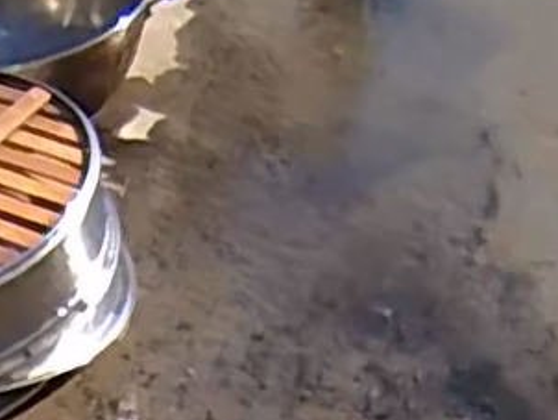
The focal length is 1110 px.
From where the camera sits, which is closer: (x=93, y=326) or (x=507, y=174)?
(x=93, y=326)

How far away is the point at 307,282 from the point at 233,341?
0.10 m

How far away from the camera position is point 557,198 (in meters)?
1.14

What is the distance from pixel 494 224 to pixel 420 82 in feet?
1.11

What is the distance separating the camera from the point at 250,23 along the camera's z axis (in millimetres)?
1525

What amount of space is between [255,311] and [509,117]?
43.2 cm

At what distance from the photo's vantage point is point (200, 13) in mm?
1551

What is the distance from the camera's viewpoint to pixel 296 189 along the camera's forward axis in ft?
3.91

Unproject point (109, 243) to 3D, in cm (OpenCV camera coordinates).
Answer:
(-16.2, 3.2, 106.0)

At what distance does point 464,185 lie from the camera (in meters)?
1.17

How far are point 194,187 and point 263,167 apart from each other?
8.0 cm

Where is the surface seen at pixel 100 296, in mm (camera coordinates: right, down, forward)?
(-170, 82, 1049)

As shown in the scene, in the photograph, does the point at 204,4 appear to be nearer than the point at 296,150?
No

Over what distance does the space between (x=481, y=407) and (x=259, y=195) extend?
1.235ft

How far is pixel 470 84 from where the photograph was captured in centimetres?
134.9

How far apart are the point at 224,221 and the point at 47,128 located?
0.22 meters

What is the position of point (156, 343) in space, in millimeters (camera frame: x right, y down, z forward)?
(-113, 122, 1009)

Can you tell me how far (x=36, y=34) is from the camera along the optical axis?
1423 millimetres

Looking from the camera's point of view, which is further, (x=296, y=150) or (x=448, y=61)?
(x=448, y=61)

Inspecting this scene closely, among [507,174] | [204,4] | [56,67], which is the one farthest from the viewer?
[204,4]

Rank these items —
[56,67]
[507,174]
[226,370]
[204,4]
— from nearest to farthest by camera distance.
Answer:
1. [226,370]
2. [507,174]
3. [56,67]
4. [204,4]

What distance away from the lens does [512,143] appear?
122.7 cm

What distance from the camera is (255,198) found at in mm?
1180
